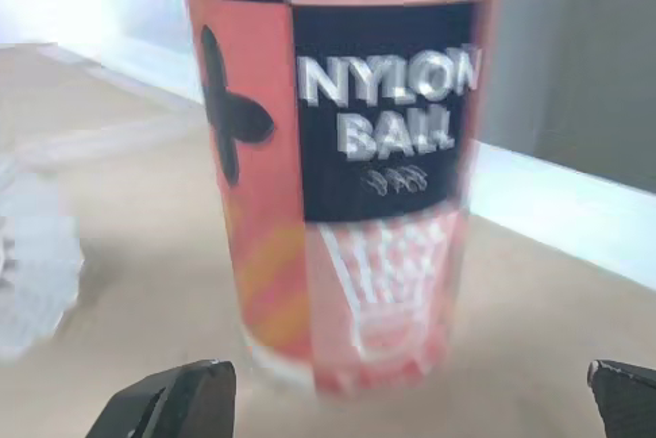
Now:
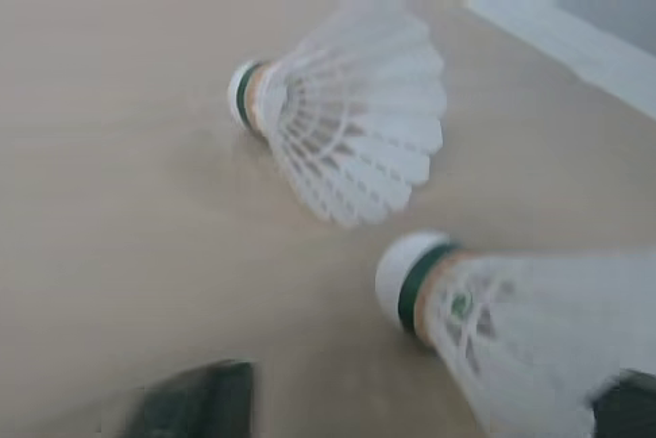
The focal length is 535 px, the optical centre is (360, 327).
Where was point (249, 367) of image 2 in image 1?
on the gripper
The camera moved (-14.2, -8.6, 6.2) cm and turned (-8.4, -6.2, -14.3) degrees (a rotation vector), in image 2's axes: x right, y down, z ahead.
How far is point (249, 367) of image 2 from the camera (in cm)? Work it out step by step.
Same point in image 1: it moves with the camera, so can't triangulate
Estimated depth ~ 8.8 cm
